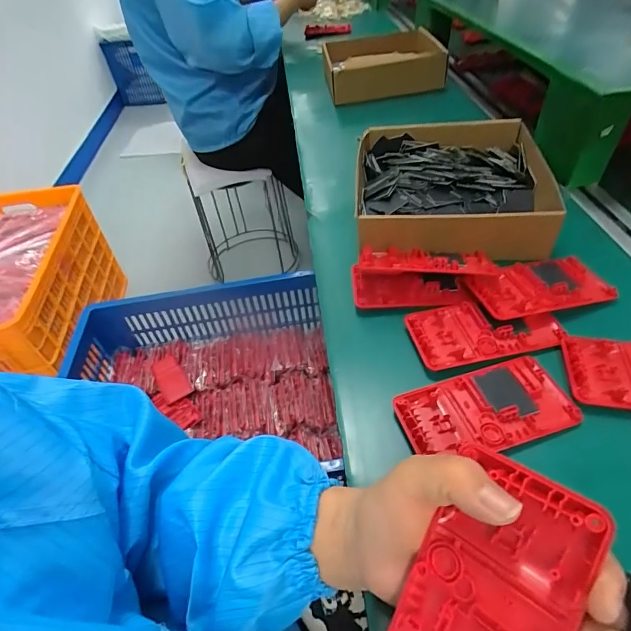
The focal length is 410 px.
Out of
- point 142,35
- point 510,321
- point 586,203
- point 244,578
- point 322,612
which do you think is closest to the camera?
point 244,578

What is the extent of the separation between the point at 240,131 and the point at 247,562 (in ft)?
3.614

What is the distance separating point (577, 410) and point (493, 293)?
0.111 meters

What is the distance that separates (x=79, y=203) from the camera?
4.457ft

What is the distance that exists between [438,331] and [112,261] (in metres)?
1.529

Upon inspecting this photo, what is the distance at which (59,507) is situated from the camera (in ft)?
0.558

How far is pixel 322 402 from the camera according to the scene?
3.030 feet

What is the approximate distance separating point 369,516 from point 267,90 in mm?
1093

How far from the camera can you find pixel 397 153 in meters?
0.506

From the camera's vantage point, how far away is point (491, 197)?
1.497ft

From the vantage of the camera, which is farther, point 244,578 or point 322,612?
point 322,612

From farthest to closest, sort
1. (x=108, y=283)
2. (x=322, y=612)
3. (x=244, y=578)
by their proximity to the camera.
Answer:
(x=108, y=283)
(x=322, y=612)
(x=244, y=578)

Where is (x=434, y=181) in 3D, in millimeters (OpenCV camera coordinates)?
(138, -155, 473)

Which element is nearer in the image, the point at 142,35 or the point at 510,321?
the point at 510,321

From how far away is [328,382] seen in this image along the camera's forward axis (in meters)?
0.973

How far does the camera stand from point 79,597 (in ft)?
0.567

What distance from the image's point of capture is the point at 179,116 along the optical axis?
1068 mm

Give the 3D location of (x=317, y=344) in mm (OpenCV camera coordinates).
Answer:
(5, 74, 1060)

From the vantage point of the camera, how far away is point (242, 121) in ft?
3.487

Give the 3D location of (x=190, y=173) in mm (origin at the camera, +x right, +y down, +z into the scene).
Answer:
(-381, -435, 1248)

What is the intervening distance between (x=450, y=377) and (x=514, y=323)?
0.076m

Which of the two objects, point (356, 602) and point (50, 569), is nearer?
point (50, 569)

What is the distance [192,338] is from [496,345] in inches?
33.78
